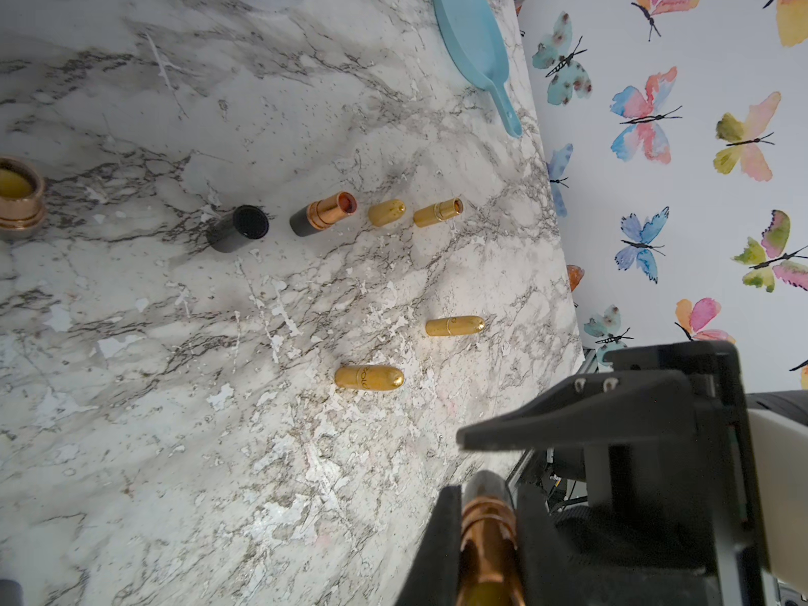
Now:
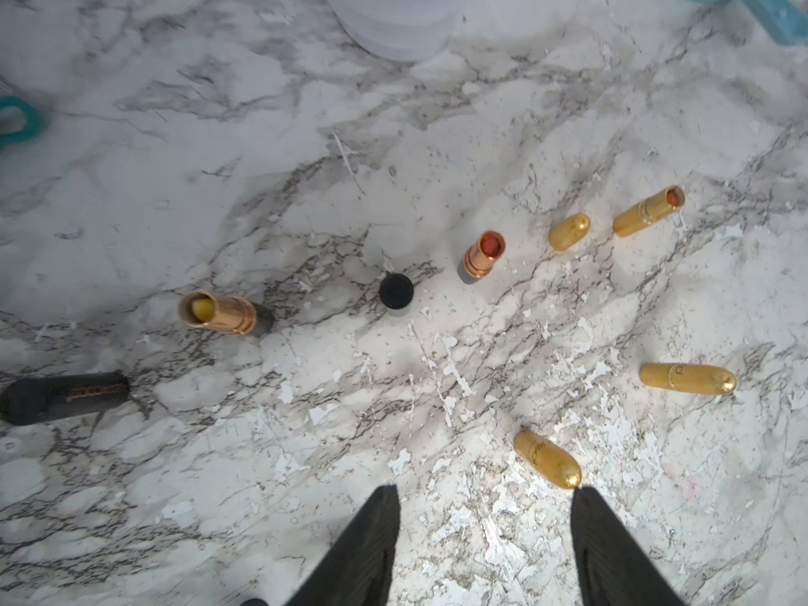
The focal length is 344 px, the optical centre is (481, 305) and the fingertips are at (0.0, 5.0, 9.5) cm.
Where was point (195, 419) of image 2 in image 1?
out of view
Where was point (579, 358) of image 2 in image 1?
[386, 312]
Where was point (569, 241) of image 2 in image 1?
[386, 219]
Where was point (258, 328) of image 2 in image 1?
[26, 231]
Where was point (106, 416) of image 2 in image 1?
out of view
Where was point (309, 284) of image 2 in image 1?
[103, 194]
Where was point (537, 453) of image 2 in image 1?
[366, 373]
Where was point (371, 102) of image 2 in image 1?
[198, 23]
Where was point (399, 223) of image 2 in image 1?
[228, 160]
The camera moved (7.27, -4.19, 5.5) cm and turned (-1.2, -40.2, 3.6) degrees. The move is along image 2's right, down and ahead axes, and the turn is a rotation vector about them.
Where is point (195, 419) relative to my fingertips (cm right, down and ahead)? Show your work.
Match in image 1: out of view, so can't triangulate
Depth by eye ≈ 20.5 cm
Right of the camera ≈ -17.2 cm
Down from the camera ≈ 6.3 cm
From the fingertips = (right, down, depth) - fingertips = (-17.2, 6.3, 20.5) - (0.0, 5.0, 9.5) = (-17.2, 1.3, 11.0) cm
Between the fingers? no
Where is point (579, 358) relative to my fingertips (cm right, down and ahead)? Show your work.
Match in image 1: (386, 312)
Lens distortion: small
Without the rotation = (386, 312) rotated by (1.2, 40.2, -3.6) degrees = (640, 303)
Parallax in x = 640 - 579 = 61 px
Pixels from centre = 640 - 481 = 159 px
Depth = (focal length × move right - pixels from centre × move ahead) / parallax = (344 × 7.27 - 159 × 5.5) / 61 = (2500.88 - 874.5) / 61 = 1626.38 / 61 = 26.7 cm
Right of the camera ≈ 7.6 cm
Down from the camera ≈ 3.8 cm
From the fingertips = (right, down, depth) - fingertips = (7.6, 3.8, 26.7) - (0.0, 5.0, 9.5) = (7.6, -1.2, 17.2) cm
Between the fingers? no
